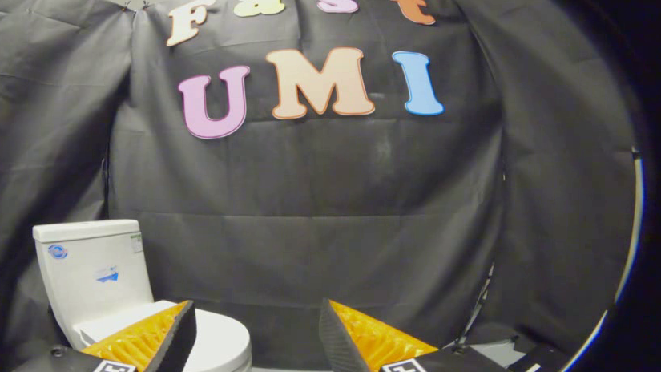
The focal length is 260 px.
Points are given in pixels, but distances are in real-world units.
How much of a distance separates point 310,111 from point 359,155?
228mm

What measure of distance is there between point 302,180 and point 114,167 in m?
0.749

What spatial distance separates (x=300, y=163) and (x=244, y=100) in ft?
1.056

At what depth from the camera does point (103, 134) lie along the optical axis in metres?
0.743

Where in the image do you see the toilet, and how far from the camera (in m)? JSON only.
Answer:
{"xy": [122, 306], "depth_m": 0.509}

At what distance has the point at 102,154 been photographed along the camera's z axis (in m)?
0.744

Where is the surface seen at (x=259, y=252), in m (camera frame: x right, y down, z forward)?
(-0.235, 0.257, 0.837)

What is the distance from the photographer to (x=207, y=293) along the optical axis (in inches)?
31.96

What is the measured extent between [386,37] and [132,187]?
1.190 metres

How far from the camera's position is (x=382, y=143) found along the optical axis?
85.3cm

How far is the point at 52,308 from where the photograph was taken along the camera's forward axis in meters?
0.310

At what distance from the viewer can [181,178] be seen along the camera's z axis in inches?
33.02

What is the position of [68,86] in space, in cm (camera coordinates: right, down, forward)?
(-93.5, -48.8, 54.3)

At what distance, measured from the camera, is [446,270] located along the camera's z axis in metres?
0.831

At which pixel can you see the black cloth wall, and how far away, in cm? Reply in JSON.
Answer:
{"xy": [307, 210], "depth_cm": 85.2}

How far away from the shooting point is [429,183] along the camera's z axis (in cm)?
85.8
